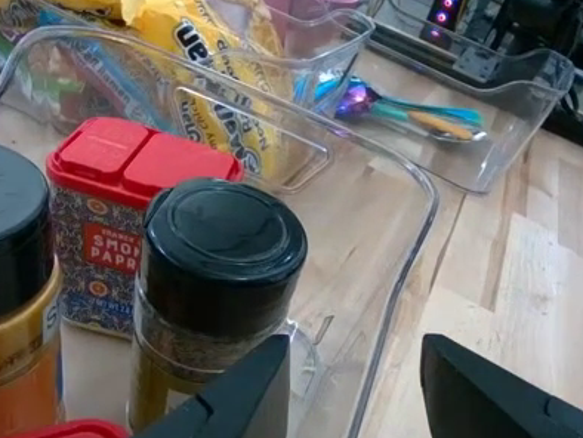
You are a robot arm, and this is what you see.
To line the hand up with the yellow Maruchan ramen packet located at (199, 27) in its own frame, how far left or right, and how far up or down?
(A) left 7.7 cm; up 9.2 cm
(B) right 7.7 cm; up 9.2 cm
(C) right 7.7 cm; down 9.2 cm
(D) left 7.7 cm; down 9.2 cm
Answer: (A) left 7.7 cm; up 9.2 cm
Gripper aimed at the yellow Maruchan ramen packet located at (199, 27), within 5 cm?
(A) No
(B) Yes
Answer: (A) No
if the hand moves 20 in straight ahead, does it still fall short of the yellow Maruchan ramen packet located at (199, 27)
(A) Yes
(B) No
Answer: (B) No
